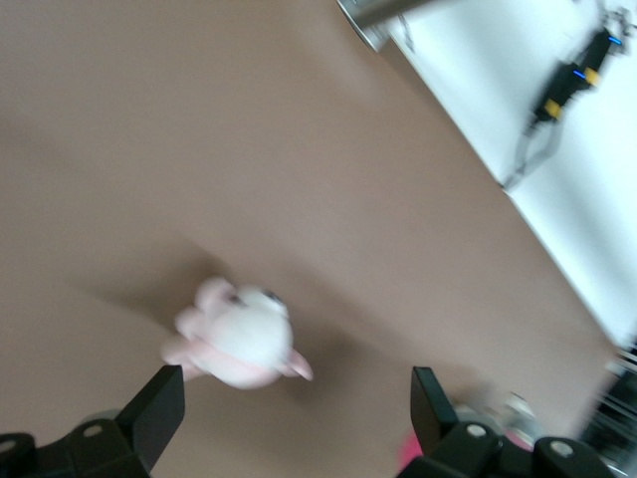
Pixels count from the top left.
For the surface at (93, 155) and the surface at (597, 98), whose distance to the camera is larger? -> Farther: the surface at (597, 98)
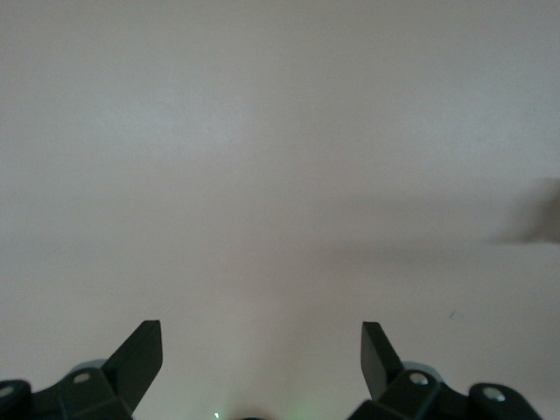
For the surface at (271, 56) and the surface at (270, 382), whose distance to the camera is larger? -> Farther: the surface at (270, 382)
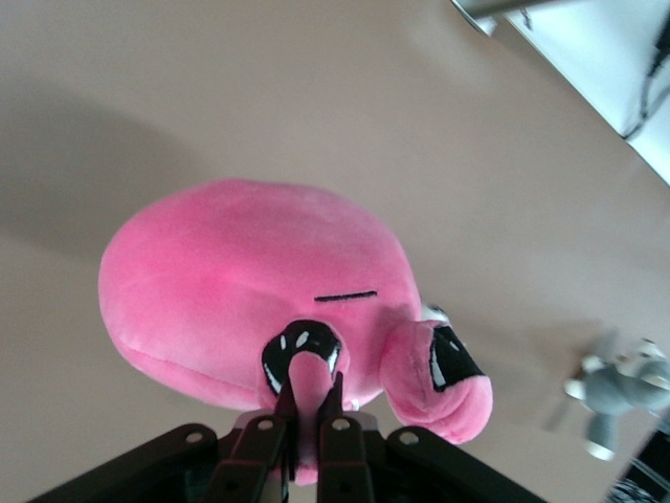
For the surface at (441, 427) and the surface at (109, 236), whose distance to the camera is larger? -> Farther: the surface at (109, 236)
